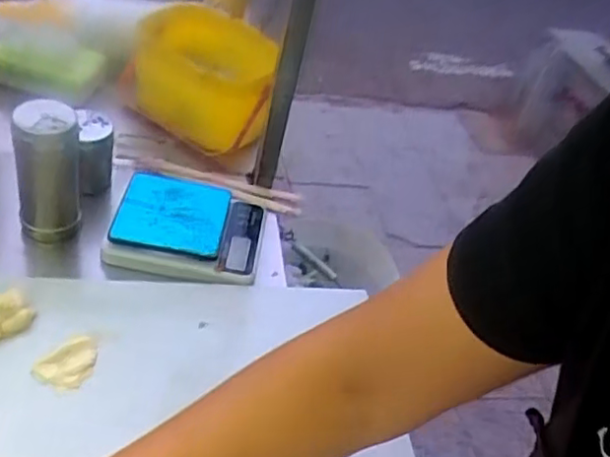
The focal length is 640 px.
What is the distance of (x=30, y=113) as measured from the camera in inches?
24.44

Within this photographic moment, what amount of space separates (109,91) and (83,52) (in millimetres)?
63

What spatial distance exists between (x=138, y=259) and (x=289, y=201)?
22.8 cm

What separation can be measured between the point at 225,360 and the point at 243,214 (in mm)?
187

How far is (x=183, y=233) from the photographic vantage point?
71.0cm

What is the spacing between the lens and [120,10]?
0.935 meters

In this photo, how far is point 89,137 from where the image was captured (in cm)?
72.1

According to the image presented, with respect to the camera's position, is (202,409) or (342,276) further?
(342,276)

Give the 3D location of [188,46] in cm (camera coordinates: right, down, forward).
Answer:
(-17.8, -27.7, 96.7)

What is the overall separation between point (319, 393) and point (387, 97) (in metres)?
2.571

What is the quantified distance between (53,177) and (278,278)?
0.880ft

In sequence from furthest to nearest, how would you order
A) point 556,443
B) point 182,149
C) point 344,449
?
point 182,149, point 344,449, point 556,443

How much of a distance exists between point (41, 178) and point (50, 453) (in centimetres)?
27.7

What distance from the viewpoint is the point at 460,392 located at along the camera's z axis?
36.5cm

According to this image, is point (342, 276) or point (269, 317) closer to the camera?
point (269, 317)

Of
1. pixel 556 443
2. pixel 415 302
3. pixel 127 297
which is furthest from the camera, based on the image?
pixel 127 297

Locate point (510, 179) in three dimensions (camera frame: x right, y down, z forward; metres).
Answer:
(0.738, -0.175, 2.310)

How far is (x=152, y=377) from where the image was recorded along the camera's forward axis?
2.133 feet

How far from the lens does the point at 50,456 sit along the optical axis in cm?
62.9

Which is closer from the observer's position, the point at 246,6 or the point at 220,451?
the point at 220,451

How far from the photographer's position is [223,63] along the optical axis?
0.967 meters

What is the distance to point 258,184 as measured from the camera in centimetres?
84.8

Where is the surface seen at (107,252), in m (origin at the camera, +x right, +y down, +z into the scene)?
(-0.214, 0.026, 0.686)
